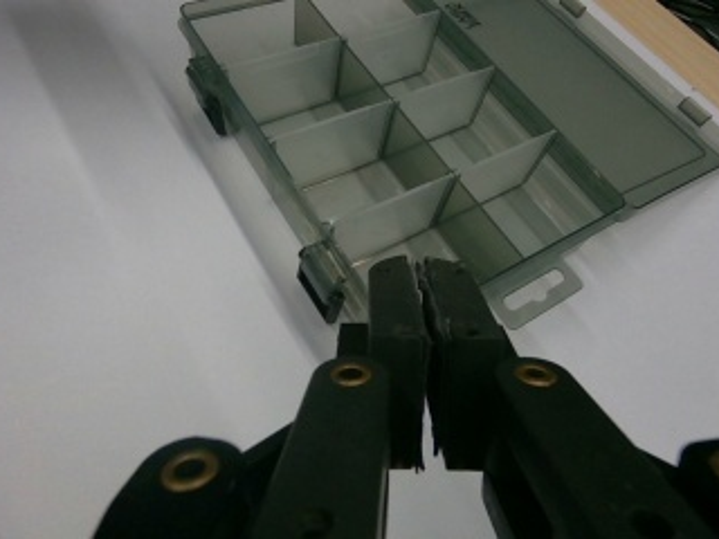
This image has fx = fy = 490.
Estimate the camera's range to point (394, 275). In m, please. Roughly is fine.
About 0.10 meters
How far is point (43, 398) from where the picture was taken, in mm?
About 187 millimeters
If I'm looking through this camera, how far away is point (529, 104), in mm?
About 241 millimeters
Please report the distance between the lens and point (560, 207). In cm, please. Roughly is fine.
About 26 centimeters
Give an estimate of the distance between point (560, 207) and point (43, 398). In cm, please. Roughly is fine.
About 25 centimeters
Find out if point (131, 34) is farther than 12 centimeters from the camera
Yes
